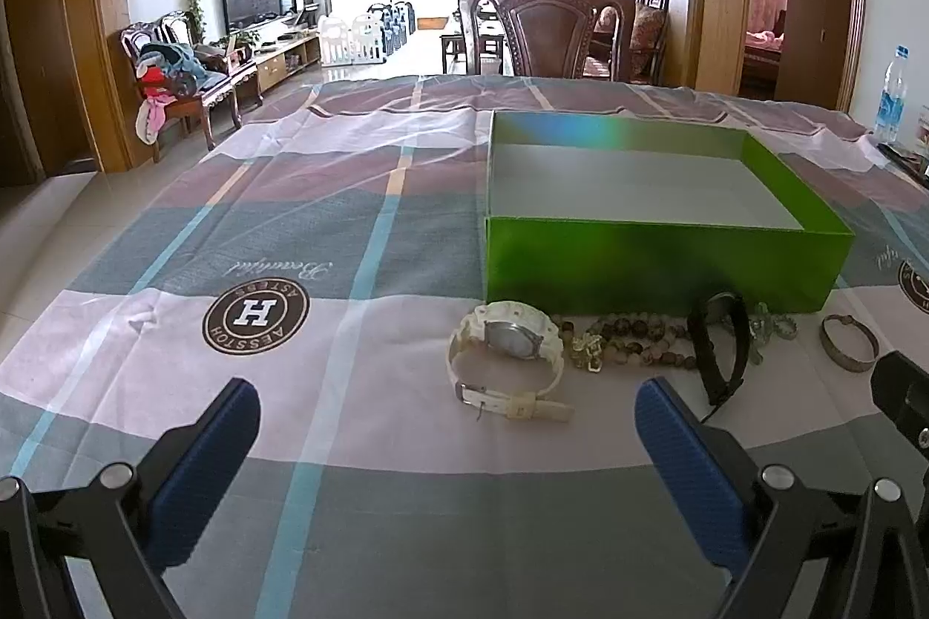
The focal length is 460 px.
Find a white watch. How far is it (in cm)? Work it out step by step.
Location: (517, 330)
Edge pixels: (509, 301), (509, 418)
Size in pixels = 418 - 301 = 117 px
Physical size: about 6.3 cm
Depth = focal length * physical size / size in pixels = 460 * 6.3 / 117 = 24.8 cm
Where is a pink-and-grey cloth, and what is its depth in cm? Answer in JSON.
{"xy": [398, 551], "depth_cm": 16.9}
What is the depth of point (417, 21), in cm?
524.0
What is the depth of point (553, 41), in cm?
103.0
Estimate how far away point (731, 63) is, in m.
1.883
